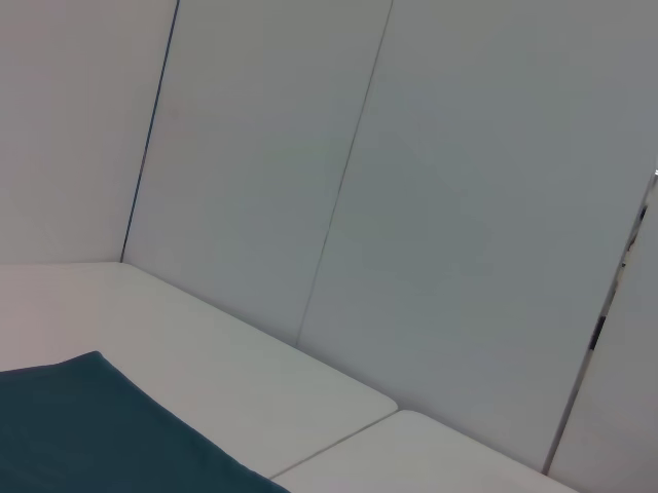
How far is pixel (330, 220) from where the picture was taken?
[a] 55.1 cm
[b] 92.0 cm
b
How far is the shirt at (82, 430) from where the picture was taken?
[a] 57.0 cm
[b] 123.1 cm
a
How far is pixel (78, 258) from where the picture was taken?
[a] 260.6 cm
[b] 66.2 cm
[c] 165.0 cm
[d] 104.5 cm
d
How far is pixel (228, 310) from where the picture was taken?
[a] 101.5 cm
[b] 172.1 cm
a
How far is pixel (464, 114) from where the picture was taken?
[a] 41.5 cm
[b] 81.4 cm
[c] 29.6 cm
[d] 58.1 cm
b
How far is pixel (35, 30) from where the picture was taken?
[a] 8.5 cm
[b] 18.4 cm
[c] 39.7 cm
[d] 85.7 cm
d
